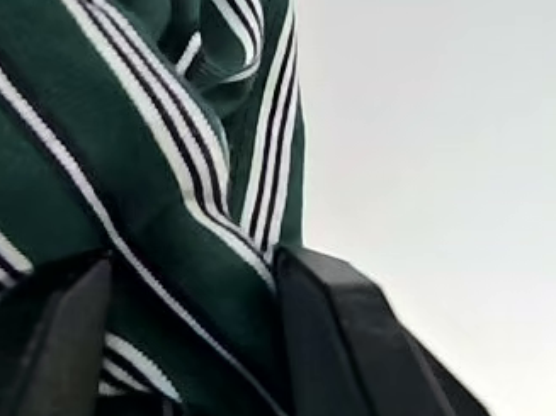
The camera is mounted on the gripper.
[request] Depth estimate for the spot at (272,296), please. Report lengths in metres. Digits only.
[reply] 0.094
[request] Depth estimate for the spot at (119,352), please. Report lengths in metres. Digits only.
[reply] 0.089
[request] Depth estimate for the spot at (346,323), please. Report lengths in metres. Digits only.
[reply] 0.072
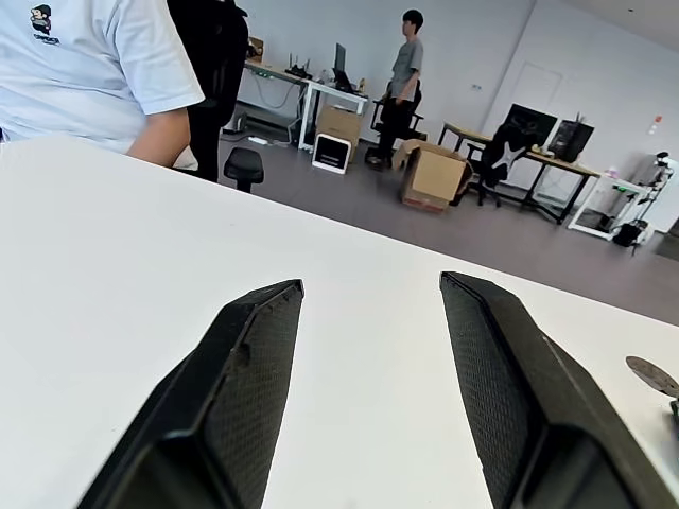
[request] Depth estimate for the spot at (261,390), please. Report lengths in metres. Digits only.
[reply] 0.069
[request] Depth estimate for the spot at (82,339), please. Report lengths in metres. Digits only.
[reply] 0.215
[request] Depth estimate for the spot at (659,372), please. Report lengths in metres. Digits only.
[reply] 0.365
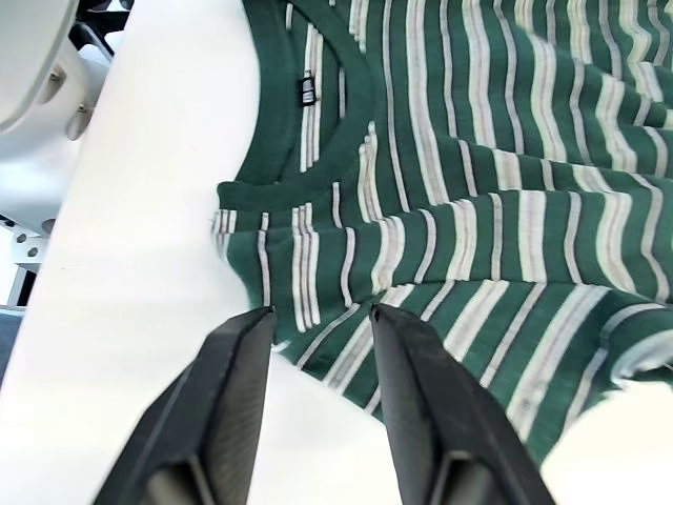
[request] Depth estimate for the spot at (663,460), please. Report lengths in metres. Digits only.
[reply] 0.133
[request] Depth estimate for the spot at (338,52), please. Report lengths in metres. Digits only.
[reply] 0.193
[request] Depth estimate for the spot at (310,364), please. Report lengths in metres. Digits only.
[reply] 0.147
